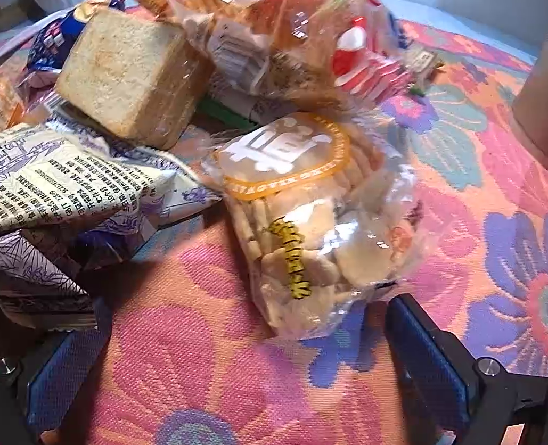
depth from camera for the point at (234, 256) 127mm
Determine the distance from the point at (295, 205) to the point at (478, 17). 461mm
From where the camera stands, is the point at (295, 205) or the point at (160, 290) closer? the point at (295, 205)
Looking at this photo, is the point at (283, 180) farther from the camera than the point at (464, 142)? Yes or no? no
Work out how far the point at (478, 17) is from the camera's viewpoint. 326mm
